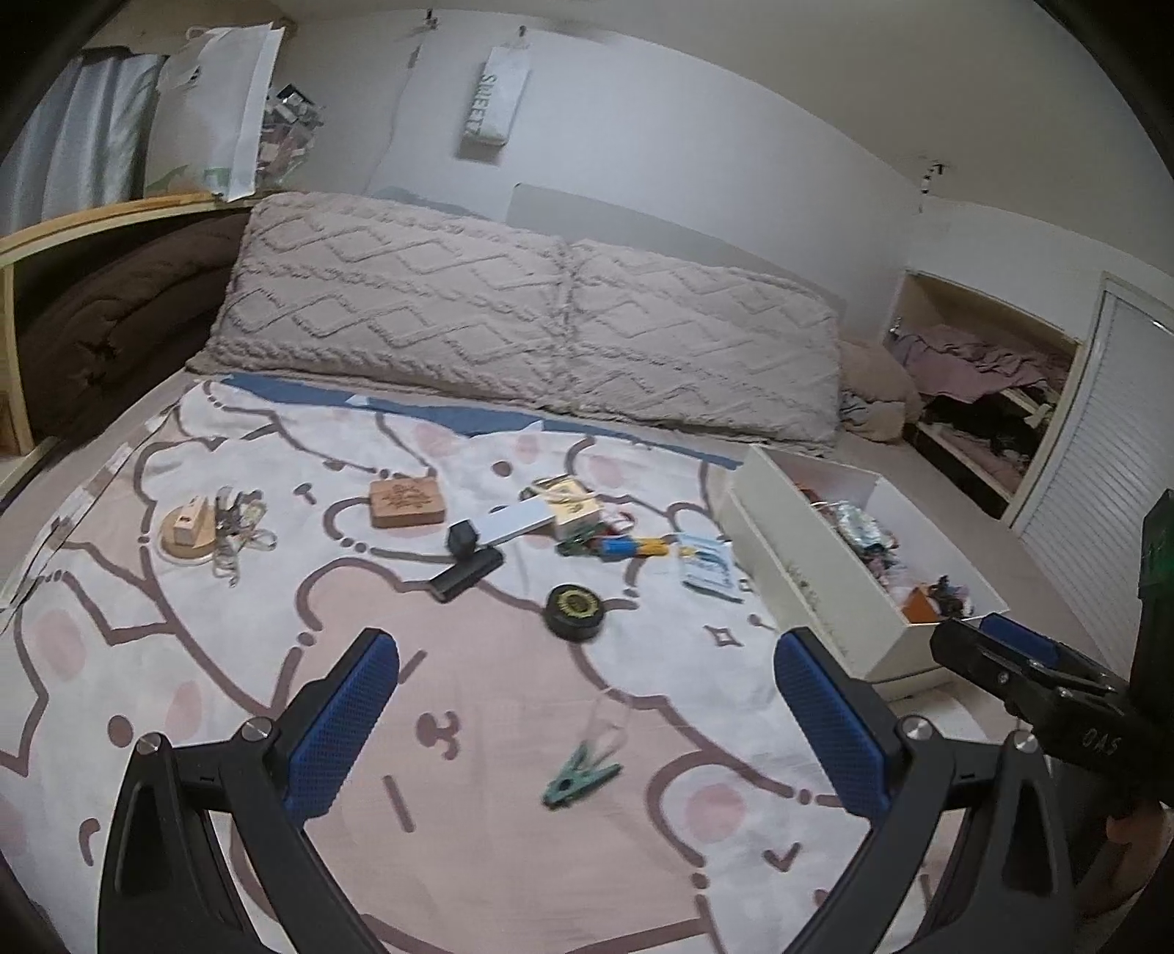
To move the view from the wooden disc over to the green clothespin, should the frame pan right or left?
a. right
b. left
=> a. right
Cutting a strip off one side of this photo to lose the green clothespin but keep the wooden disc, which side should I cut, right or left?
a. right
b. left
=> a. right
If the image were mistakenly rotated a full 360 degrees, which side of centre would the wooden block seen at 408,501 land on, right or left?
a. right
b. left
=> b. left
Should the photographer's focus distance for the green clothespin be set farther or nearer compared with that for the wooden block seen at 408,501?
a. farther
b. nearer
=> b. nearer
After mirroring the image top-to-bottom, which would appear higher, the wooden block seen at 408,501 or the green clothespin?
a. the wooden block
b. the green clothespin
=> b. the green clothespin
